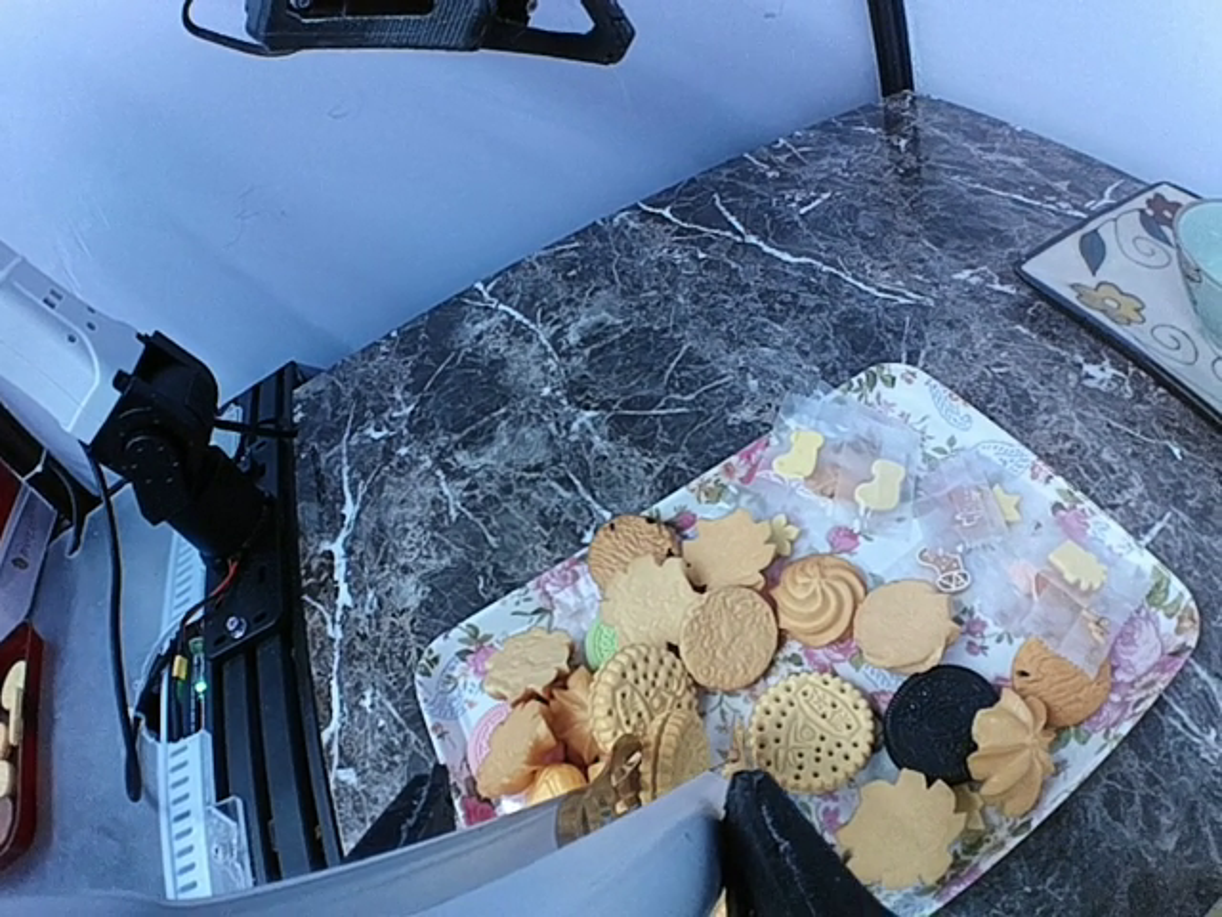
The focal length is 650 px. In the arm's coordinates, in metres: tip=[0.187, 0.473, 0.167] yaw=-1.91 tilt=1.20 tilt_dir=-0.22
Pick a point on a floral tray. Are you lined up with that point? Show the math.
Floral tray: at (468, 721)
Going straight down, the gripper lands at: (723, 876)
Offset right in the image ≈ -0.109 m
Offset up in the image ≈ 0.075 m
Image right, in the arm's axes = (cos(yaw), sin(yaw)) = (cos(-1.91), sin(-1.91)) = (-0.333, -0.943)
Image up, in the arm's axes = (-sin(yaw), cos(yaw)) = (0.943, -0.333)
Move = offset right × image right + offset up × image up = -0.109 × (-0.333, -0.943) + 0.075 × (0.943, -0.333) = (0.107, 0.078) m
New position = tip + move = (0.187, 0.473) + (0.107, 0.078) = (0.294, 0.551) m
Length of the move = √(0.107² + 0.078²) = 0.132 m
Lined up (within 0.02 m)? 0.132 ≥ 0.02, so no
